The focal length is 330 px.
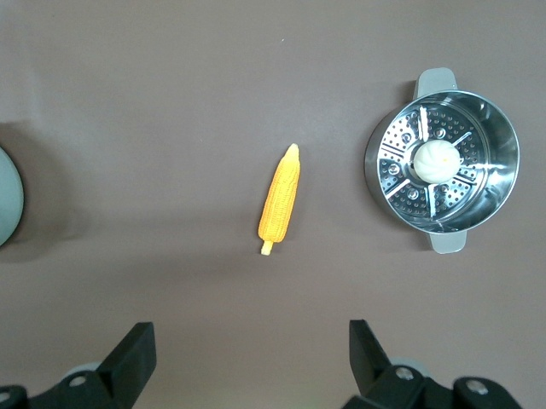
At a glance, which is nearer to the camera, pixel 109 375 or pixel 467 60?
pixel 109 375

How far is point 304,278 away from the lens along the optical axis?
64.2 centimetres

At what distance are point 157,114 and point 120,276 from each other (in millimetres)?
318

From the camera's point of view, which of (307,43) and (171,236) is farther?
(171,236)

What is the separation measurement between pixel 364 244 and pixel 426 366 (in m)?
0.294

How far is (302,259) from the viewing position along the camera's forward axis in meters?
0.637

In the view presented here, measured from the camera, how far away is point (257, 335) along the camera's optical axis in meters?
0.656

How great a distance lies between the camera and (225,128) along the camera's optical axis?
0.602 metres

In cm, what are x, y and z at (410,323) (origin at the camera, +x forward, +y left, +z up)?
(65.6, -27.1, -23.5)

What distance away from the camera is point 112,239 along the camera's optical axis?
62.8 centimetres

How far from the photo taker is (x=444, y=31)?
1.904 feet

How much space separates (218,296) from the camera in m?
0.645

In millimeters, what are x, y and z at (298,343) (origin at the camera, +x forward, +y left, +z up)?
(659, -46, -277)

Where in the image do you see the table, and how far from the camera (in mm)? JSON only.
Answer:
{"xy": [250, 349], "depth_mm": 660}

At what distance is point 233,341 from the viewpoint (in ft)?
2.156

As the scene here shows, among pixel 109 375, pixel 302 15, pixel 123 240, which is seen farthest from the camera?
pixel 123 240

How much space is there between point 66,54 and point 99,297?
454mm

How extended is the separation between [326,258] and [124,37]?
0.544 m
